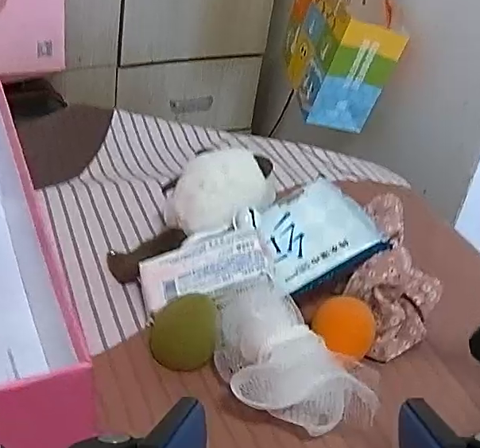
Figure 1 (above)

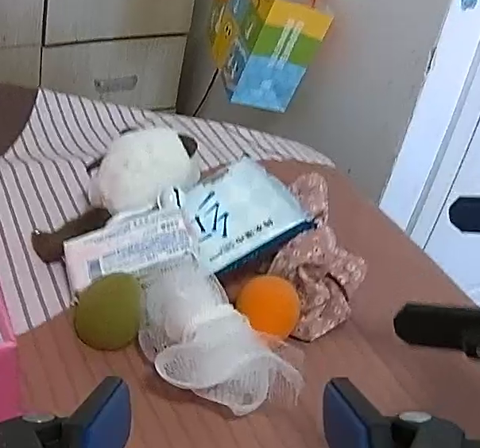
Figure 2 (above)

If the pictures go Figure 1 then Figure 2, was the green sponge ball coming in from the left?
no
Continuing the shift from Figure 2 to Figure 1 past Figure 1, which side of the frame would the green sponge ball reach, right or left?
right
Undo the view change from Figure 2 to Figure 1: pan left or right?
right
